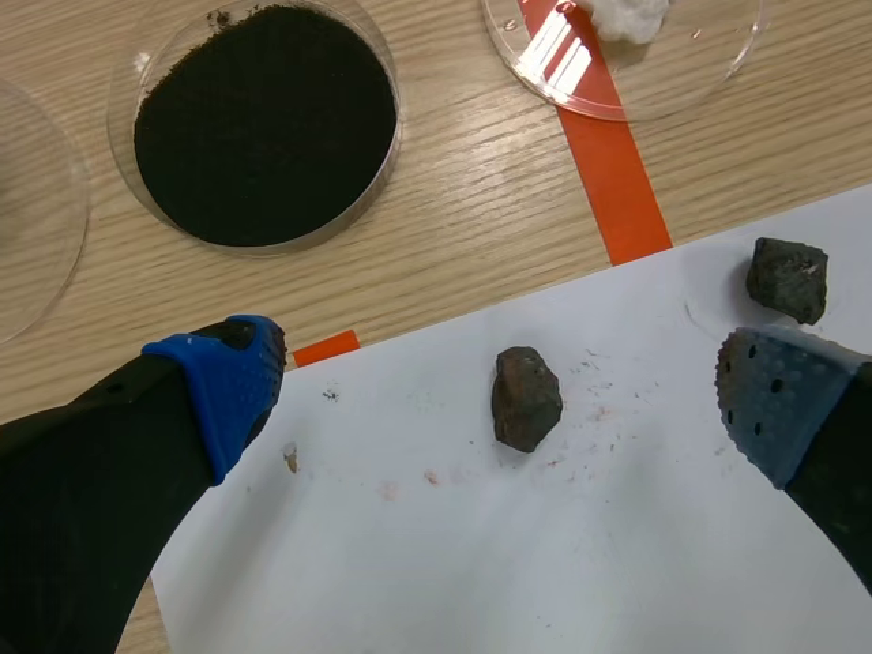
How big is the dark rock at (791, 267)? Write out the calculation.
Physical size: about 2.0 cm
Edges: (780, 312), (798, 242)
Size in the image = sqrt((798 - 780)^2 + (312 - 242)^2) = 72 px
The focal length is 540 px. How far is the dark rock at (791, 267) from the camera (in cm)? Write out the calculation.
Depth = focal length * physical size / size in the image = 540 * 2.0 / 72 = 15.0 cm
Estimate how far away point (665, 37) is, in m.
0.169
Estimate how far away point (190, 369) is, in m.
0.084
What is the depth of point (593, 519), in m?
0.158
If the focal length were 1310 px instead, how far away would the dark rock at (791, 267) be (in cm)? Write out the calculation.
Depth = focal length * physical size / size in the image = 1310 * 2.0 / 72 = 36.4 cm
